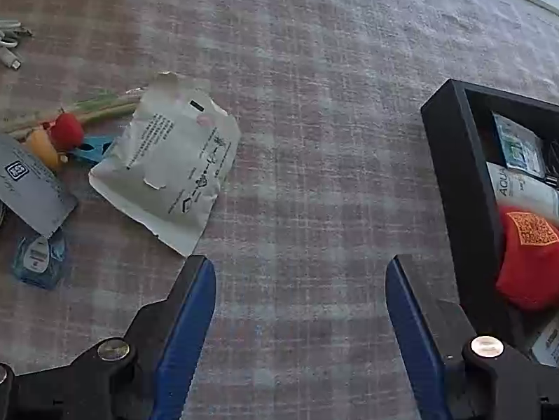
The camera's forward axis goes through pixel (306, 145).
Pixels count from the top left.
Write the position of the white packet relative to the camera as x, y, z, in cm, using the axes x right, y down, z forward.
(-7.6, 0.5, 24.0)
